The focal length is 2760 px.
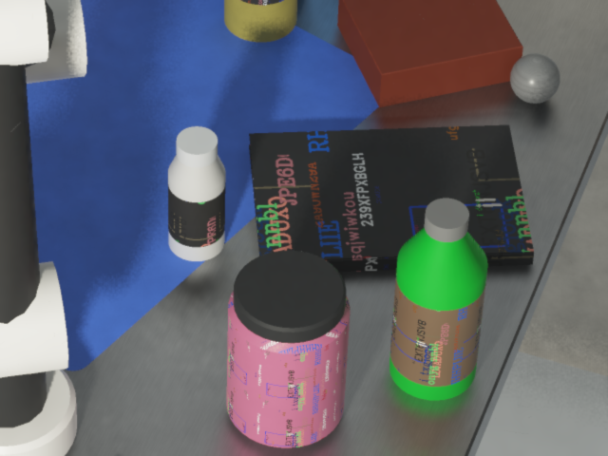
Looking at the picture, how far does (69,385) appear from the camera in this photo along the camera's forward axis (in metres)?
1.93

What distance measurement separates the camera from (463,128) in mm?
2161

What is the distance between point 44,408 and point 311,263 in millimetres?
212

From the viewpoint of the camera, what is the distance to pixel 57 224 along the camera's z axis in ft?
6.86

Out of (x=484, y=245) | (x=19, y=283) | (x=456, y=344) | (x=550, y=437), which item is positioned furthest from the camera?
(x=550, y=437)

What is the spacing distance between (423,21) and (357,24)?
0.174 feet

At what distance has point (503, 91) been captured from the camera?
2213 millimetres

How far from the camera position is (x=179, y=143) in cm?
200.6

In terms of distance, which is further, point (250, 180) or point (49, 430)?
point (250, 180)

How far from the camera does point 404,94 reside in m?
2.19

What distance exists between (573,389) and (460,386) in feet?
3.21

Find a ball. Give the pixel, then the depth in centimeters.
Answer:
(535,78), 217.6 centimeters

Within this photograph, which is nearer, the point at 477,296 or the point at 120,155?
the point at 477,296

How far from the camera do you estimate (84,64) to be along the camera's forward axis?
6.196 feet

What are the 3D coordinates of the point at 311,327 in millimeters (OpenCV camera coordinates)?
(5, 67, 1857)

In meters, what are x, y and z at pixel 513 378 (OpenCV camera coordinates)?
(0.224, 0.161, 2.946)

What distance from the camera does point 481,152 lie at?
2.14 metres

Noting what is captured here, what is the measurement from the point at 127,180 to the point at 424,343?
0.31 meters
